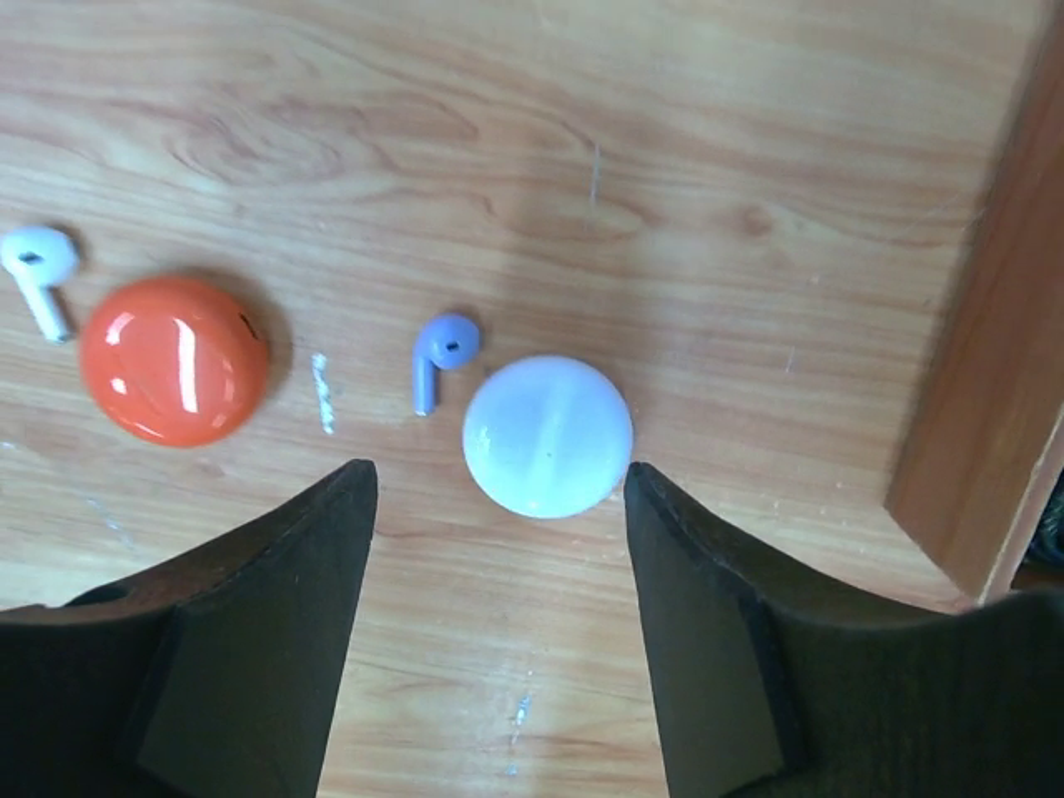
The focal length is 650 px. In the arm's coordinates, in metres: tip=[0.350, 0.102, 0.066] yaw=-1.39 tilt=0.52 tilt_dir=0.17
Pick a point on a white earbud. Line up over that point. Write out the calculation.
White earbud: at (39, 256)
Where the gripper would land: (502, 424)
Gap right in the image ≈ -0.127 m
Gap up in the image ≈ 0.044 m
Image right, in the arm's axes = (cos(yaw), sin(yaw)) = (cos(-1.39), sin(-1.39)) = (0.180, -0.984)
Image up, in the arm's axes = (-sin(yaw), cos(yaw)) = (0.984, 0.180)
Move = gap right × image right + gap up × image up = -0.127 × (0.180, -0.984) + 0.044 × (0.984, 0.180) = (0.020, 0.133) m
Goal = tip + move = (0.350, 0.102) + (0.020, 0.133) = (0.370, 0.235) m
Distance to move = √(0.020² + 0.133²) = 0.134 m
Lined up already (within 0.02 m)? 0.134 ≥ 0.02, so no
